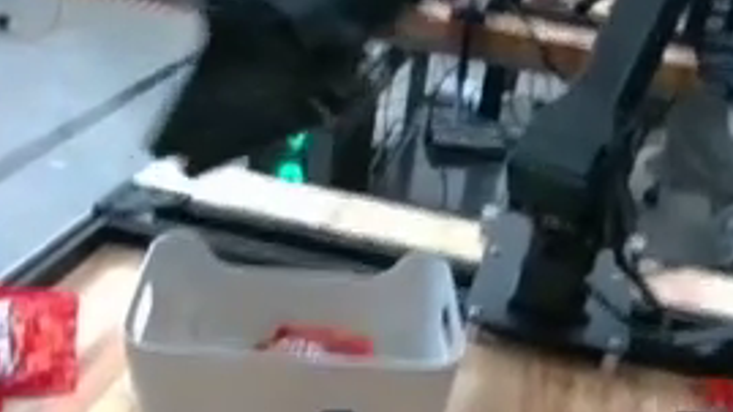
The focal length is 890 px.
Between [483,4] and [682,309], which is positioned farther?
[483,4]

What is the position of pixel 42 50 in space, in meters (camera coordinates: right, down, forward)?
(-1.336, -0.633, 3.889)

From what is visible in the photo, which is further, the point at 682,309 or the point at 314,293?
the point at 682,309

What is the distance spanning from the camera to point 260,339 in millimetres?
629

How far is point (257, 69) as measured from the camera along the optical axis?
390 mm

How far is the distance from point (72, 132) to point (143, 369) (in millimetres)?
2838

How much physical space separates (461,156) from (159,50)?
6.237ft

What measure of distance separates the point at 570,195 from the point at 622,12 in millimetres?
131

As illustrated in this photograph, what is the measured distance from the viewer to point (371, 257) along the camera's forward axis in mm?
748

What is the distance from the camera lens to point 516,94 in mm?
3023

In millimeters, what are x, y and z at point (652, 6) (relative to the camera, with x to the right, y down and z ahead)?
(196, -135, 604)

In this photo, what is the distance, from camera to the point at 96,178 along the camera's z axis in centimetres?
285.4

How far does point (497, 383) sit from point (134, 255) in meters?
0.313

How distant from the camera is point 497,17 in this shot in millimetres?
1670

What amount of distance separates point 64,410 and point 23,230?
82.93 inches

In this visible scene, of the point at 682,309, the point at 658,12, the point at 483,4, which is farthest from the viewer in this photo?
the point at 483,4

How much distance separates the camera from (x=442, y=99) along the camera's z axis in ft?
9.660

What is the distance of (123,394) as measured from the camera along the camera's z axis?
1.865 ft

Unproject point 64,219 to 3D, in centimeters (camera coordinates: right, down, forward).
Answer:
(-84.8, 4.6, 258.7)

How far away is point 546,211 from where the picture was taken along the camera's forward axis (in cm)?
63.3

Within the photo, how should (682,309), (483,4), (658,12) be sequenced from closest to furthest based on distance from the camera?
(658,12) → (682,309) → (483,4)

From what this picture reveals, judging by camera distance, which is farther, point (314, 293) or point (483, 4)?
point (483, 4)

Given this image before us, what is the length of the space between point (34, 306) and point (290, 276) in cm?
16.9
